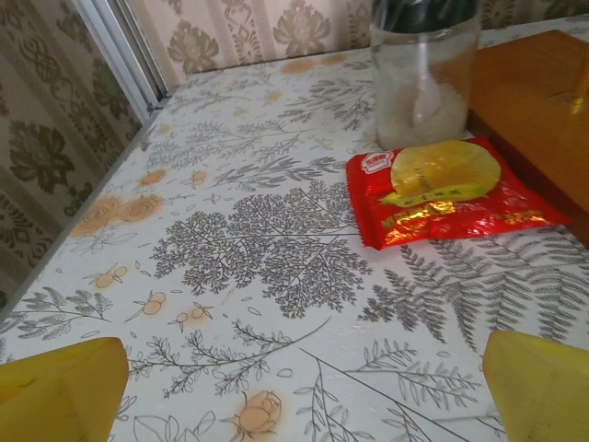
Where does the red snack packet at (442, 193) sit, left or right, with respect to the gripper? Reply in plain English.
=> The red snack packet at (442, 193) lies to the gripper's right.
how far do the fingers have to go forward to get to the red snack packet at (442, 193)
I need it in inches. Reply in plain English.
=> The forward distance from the fingertips along the gripper's axis to the red snack packet at (442, 193) is 4.5in.
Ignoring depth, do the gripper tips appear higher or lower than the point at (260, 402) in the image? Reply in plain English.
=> The gripper tips are higher in the image.
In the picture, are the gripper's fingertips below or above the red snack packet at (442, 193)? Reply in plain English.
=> The gripper's fingertips appear below the red snack packet at (442, 193) in the picture.
